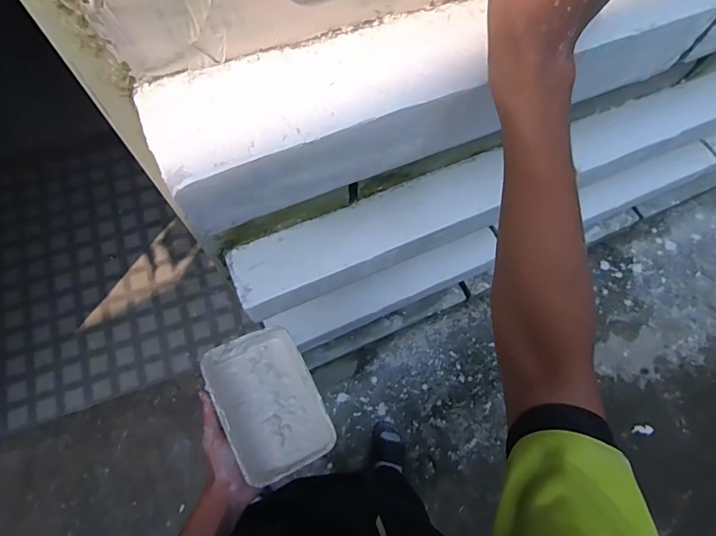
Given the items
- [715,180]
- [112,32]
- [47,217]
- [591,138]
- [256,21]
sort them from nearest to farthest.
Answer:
[112,32] → [256,21] → [591,138] → [715,180] → [47,217]

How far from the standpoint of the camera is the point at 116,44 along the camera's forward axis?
0.902 feet

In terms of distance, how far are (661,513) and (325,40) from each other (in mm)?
1912

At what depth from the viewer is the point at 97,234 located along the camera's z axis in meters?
1.770

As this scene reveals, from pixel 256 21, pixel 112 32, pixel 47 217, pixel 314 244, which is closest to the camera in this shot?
pixel 112 32

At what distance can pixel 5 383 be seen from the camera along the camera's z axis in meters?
1.483

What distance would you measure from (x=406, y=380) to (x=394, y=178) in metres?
1.129

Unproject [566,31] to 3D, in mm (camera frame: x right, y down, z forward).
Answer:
(123, -140, 241)

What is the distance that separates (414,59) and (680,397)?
187.8 cm

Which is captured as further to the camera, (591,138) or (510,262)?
(591,138)

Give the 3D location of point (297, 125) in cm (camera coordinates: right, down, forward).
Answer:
(-4.5, -10.6, 30.4)

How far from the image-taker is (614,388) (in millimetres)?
1605

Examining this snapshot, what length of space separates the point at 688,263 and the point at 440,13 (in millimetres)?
2066

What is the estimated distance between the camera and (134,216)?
185.3 cm

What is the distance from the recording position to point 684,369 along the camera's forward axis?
1.710 metres

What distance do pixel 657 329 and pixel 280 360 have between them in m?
1.807

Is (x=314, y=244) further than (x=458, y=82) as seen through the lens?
Yes

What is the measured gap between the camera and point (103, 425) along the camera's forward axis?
1.454 m

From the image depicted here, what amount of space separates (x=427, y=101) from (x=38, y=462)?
5.747ft

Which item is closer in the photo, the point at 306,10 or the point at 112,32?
the point at 112,32

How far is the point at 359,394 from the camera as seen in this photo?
1527mm

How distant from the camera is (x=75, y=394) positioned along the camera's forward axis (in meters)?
1.488

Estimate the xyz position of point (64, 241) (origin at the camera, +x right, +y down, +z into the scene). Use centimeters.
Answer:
(-124.8, -11.3, 174.0)
